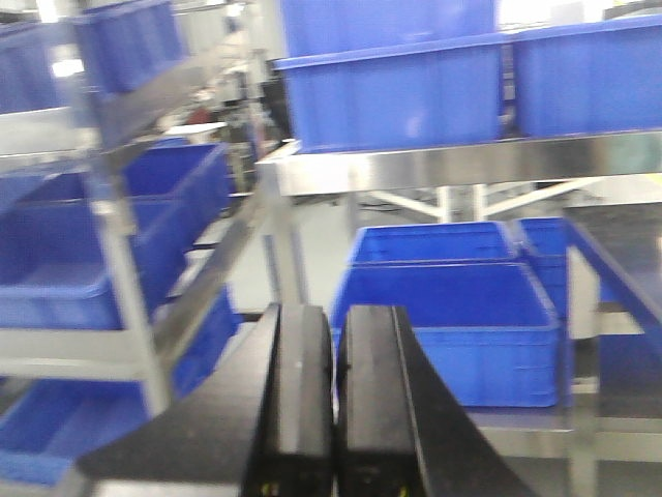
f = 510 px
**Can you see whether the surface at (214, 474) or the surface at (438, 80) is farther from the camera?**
The surface at (438, 80).

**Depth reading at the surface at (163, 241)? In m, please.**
1.126 m.

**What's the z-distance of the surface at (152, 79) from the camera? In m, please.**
1.024 m.

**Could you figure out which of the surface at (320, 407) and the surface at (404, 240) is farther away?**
The surface at (404, 240).

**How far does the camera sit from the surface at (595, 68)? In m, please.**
0.752 m.

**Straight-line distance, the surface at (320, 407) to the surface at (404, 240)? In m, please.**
1.485 m.

